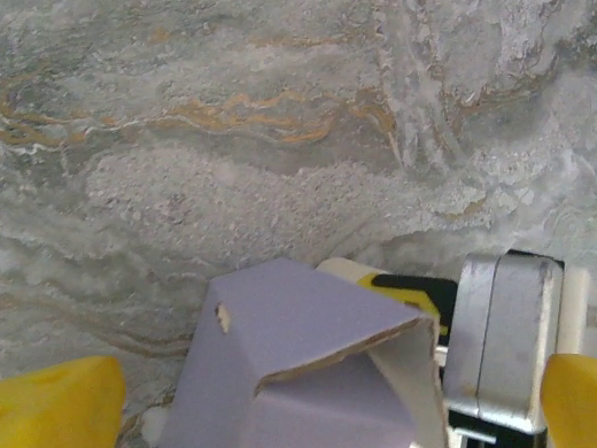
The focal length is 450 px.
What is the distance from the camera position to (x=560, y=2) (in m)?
0.297

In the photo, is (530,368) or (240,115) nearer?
(530,368)

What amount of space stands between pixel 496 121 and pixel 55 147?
251 mm

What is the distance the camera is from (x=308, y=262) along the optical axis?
0.810 ft

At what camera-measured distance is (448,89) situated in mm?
271

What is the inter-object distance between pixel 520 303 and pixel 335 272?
137 millimetres

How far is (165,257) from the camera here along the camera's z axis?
0.737 ft

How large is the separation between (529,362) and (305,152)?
16.6 centimetres

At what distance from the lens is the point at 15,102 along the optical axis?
0.668ft

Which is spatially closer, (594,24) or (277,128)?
(277,128)

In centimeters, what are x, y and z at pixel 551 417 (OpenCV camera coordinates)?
(5.1, 3.9, 8.8)

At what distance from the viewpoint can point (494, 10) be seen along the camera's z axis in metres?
0.280

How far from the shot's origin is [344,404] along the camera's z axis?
0.105 metres

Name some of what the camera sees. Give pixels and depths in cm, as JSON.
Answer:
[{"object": "paper box", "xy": [297, 395], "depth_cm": 10.2}]

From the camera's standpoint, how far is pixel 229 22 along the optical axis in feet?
0.755

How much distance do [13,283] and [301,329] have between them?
0.489 feet

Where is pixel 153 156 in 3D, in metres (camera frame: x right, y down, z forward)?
(-0.070, -0.033, 0.221)

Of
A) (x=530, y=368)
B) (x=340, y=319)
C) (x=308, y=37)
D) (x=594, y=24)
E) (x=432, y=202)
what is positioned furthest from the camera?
(x=594, y=24)
